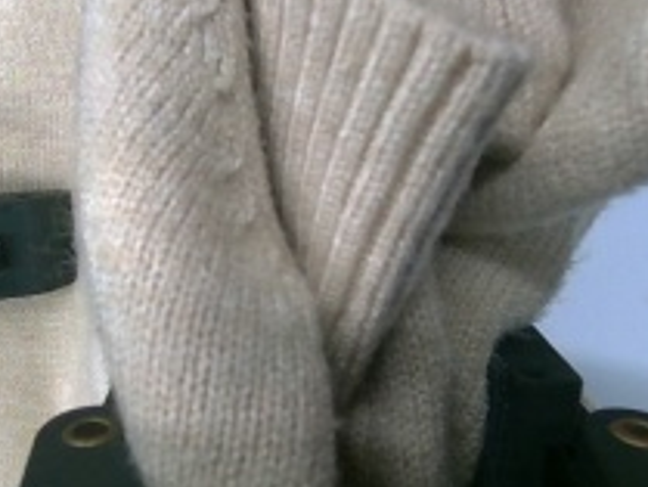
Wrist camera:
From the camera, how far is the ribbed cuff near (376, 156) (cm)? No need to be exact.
About 7 cm.
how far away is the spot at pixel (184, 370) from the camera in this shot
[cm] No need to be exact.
About 6 cm.
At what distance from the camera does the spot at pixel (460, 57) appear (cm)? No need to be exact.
About 7 cm.
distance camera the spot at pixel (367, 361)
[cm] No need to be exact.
About 7 cm.
